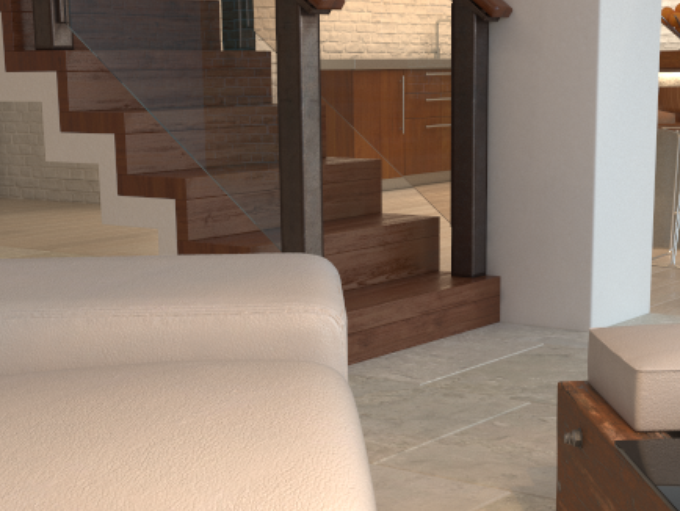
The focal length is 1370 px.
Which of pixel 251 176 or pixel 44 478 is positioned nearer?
pixel 44 478

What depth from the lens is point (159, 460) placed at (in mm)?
1540

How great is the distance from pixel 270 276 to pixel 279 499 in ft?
3.06

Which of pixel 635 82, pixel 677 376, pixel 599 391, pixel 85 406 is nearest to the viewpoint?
pixel 85 406

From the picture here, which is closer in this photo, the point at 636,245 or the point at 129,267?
the point at 129,267

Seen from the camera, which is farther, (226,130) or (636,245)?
(636,245)

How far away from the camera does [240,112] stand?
4.05 metres

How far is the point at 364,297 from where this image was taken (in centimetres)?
428

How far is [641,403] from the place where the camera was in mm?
2074

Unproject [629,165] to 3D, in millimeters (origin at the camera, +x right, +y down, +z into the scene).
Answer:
(968, -297, 4609)

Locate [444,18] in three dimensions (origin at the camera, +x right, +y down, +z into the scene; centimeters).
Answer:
(35, -78, 465)

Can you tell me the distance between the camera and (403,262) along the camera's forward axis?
4655mm

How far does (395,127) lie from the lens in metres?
4.82

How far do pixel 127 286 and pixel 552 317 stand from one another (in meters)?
2.51

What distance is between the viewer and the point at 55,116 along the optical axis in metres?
4.48

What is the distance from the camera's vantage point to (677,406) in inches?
81.7

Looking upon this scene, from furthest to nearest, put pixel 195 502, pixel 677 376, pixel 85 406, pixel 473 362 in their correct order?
1. pixel 473 362
2. pixel 677 376
3. pixel 85 406
4. pixel 195 502

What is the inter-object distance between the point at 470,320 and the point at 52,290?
96.2 inches

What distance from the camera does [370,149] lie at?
9.66 meters

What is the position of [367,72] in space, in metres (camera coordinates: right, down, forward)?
(0.10, -0.63, 4.86)

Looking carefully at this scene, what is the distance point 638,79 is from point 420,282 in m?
0.99

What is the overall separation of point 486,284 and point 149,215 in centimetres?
116

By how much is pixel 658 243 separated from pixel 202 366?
4.90 meters
